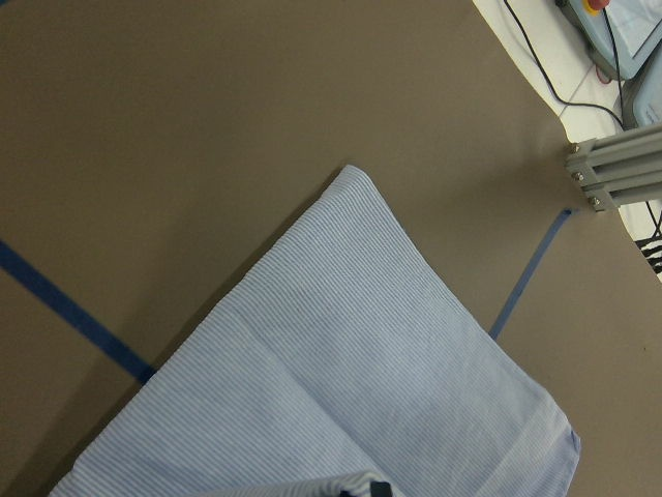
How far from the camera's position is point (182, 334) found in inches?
11.17

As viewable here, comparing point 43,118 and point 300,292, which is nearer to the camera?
point 43,118

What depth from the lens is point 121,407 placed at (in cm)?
26.6

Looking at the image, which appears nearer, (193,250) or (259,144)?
(193,250)

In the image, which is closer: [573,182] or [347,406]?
[347,406]

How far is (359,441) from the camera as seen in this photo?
327 millimetres

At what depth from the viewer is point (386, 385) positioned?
339 millimetres

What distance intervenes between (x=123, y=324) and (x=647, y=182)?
43.3 centimetres

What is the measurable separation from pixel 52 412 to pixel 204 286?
0.10 m

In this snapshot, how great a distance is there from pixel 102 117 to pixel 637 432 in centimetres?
56.0

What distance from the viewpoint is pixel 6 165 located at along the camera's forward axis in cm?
25.2

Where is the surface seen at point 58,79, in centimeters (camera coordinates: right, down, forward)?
(-15.2, -9.6, 26.7)

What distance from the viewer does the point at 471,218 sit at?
0.41 m

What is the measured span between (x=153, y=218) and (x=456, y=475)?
290 mm

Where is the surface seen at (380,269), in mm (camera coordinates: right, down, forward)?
(36, 13, 354)

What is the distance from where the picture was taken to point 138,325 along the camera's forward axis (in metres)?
0.27

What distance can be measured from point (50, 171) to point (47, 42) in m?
0.07

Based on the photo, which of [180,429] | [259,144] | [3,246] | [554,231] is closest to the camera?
[3,246]

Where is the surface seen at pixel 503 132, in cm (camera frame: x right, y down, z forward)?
(15.5, -10.8, 43.4)

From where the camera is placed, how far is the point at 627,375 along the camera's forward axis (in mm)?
492

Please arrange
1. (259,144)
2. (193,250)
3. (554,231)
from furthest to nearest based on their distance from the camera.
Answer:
1. (554,231)
2. (259,144)
3. (193,250)

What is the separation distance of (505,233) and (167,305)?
0.29 meters

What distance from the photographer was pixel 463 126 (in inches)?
16.22
